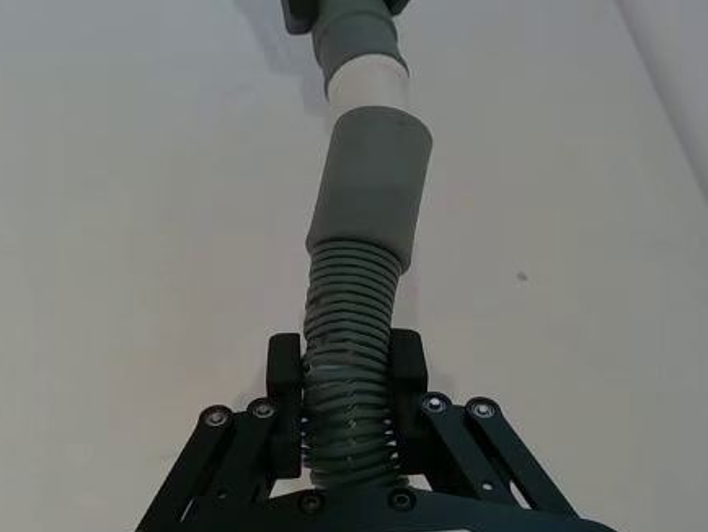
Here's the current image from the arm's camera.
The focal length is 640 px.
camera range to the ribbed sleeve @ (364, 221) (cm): 17.0
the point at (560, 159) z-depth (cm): 36.5
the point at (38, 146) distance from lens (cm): 29.5
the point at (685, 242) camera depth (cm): 36.4
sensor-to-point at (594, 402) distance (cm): 31.1
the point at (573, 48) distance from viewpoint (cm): 40.2
